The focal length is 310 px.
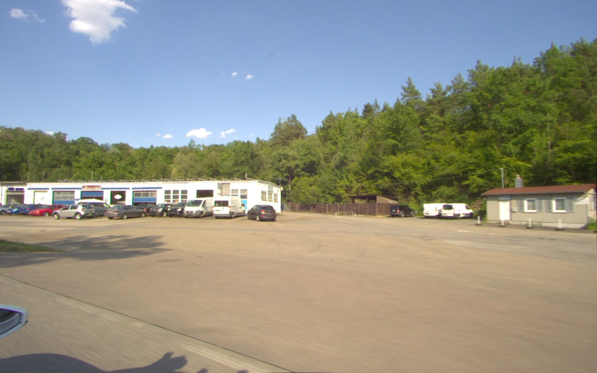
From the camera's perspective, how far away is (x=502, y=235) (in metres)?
22.2

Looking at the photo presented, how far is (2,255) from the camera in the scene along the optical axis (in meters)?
8.12

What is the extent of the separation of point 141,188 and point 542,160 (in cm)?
5073

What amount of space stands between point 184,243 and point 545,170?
140ft

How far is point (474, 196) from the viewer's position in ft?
146

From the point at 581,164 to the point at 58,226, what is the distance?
5039 cm

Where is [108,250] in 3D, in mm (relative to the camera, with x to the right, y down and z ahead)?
(-7009, 2056, 11222)

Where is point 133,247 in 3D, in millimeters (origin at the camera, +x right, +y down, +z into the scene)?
(-6800, 2192, 12580)

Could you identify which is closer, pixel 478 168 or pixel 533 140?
pixel 533 140

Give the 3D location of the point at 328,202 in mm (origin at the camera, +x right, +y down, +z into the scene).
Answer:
(6129, 2083, 62687)

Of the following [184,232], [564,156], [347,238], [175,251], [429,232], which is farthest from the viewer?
[564,156]

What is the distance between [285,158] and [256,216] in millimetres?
44331

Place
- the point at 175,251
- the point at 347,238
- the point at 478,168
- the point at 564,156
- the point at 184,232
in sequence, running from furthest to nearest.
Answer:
the point at 478,168 → the point at 564,156 → the point at 184,232 → the point at 347,238 → the point at 175,251

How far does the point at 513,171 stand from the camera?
38842 millimetres

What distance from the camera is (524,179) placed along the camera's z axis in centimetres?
3881

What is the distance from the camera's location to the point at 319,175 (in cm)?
7014

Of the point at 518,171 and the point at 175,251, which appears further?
the point at 518,171

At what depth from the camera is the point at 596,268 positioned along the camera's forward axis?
10.7 metres

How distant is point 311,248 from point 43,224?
942 inches

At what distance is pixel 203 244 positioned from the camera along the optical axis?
14.2 m

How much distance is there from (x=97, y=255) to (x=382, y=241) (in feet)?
42.0

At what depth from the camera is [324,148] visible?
254 feet

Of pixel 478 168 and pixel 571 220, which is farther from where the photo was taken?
pixel 478 168
